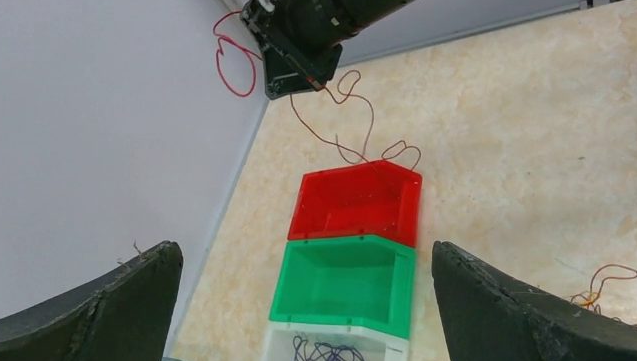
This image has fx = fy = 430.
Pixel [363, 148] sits 779 mm from the camera.
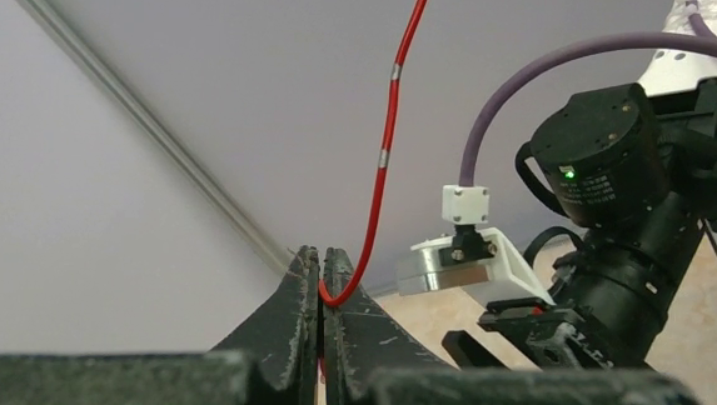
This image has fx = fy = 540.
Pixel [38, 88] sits 801 mm from the camera.
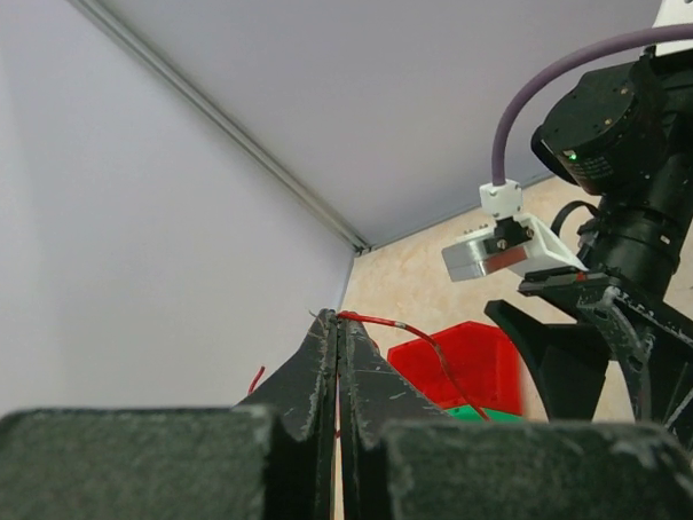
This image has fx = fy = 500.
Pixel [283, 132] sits 989 mm from the camera.
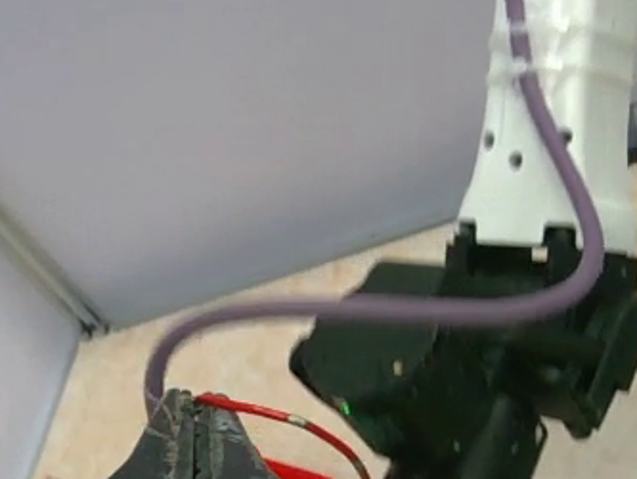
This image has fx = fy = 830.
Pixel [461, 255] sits 389 mm from the camera.
